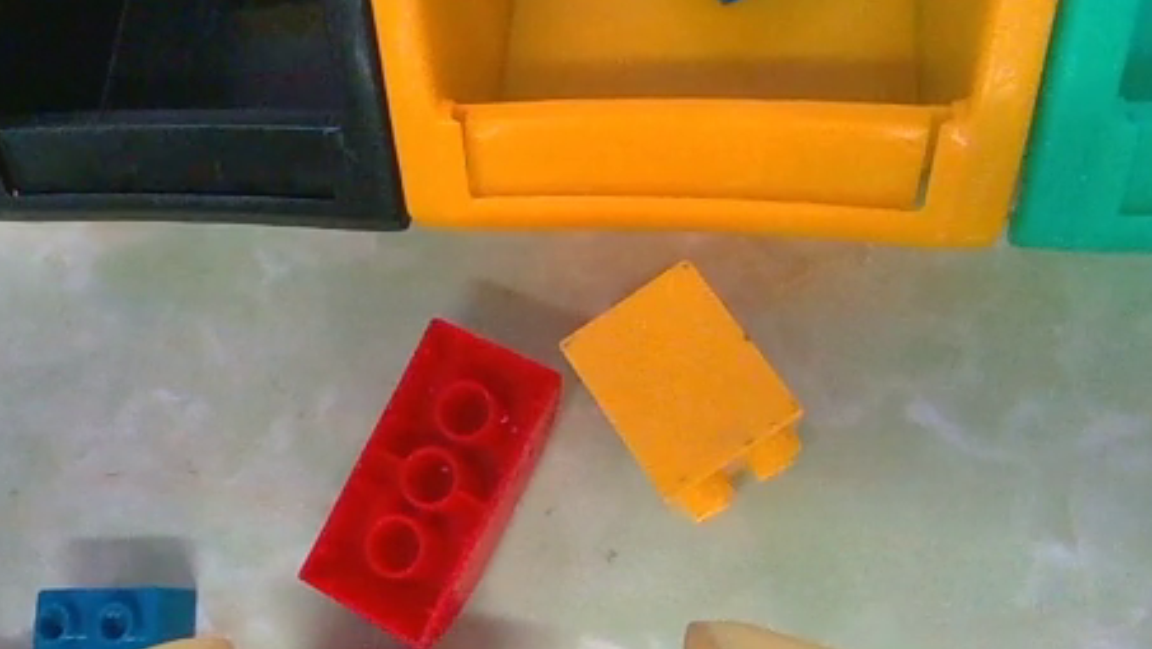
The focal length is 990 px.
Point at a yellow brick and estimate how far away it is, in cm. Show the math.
Location: (682, 385)
Edge pixels: (624, 440), (757, 346)
Size in pixels = √((757 − 624)² + (440 − 346)²) = 163 px
Real size ≈ 3.2 cm
Depth = focal length × real size / size in pixels = 990 × 3.2 / 163 = 19.4 cm
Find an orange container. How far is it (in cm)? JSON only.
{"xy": [713, 148], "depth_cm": 19.6}
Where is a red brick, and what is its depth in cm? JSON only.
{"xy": [433, 479], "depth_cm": 21.8}
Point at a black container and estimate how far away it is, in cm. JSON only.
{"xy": [128, 161], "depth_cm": 23.8}
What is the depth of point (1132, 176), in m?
0.174
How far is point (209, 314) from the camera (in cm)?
26.4
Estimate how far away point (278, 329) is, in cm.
25.7
